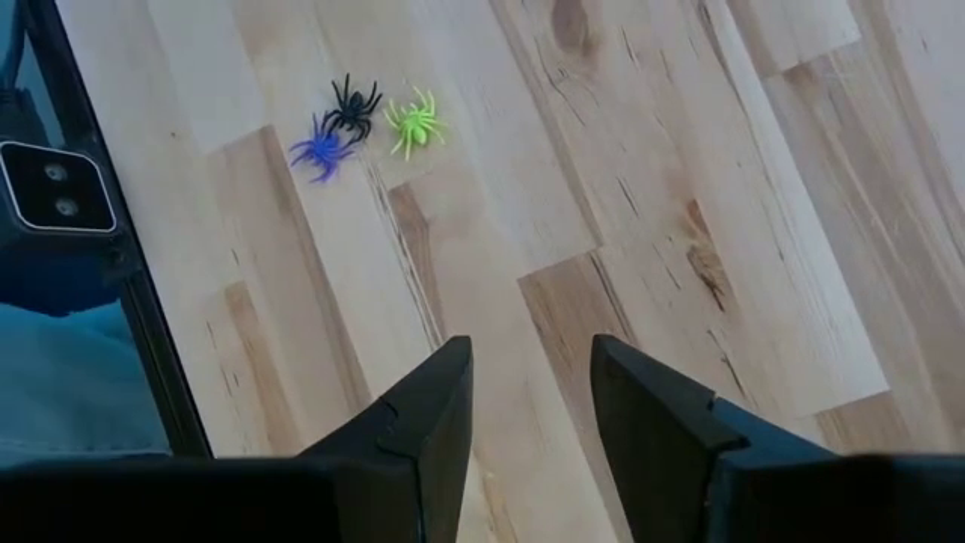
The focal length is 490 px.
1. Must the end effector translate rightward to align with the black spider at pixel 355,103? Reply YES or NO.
NO
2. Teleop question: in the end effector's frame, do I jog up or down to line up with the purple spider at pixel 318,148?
The gripper should go up.
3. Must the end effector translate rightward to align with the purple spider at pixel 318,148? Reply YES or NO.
NO
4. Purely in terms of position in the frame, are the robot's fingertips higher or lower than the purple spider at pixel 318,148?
The robot's fingertips are lower in the frame.
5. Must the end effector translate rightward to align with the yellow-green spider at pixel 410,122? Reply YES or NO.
NO
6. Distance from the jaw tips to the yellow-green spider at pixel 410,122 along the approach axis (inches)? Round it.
Looks like 6in.
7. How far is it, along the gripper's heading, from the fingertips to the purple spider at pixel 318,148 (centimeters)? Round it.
Approximately 16cm.
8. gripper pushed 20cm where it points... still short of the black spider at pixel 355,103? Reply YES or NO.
NO
